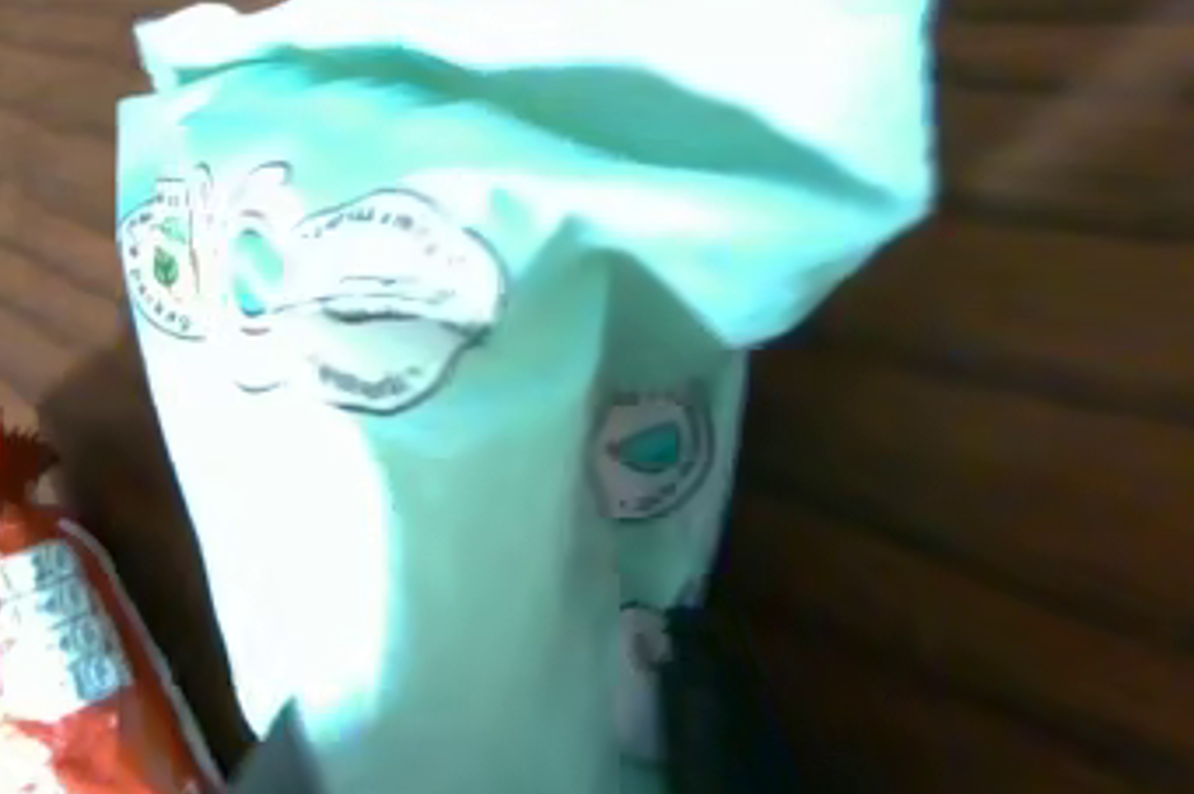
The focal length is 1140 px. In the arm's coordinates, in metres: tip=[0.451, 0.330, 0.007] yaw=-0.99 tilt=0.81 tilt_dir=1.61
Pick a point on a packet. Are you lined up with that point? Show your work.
Packet: at (509, 379)
Going straight down, the gripper lands at: (609, 669)
Error right in the image ~ 0.016 m (measured parallel to the ground, though from here the point appears left of the landing spot)
Error up in the image ~ 0.031 m
Image right, in the arm's axes = (cos(yaw), sin(yaw)) = (cos(-0.99), sin(-0.99)) = (0.549, -0.836)
Image up, in the arm's axes = (-sin(yaw), cos(yaw)) = (0.836, 0.549)
Move = error right * image right + error up * image up = 0.016 * (0.549, -0.836) + 0.031 * (0.836, 0.549) = (0.035, 0.004) m
Target = tip + move = (0.451, 0.330) + (0.035, 0.004) = (0.486, 0.334) m
Distance to move = sqrt(0.035**2 + 0.004**2) = 0.035 m
Lined up (within 0.02 m)? 0.035 >= 0.02, so no
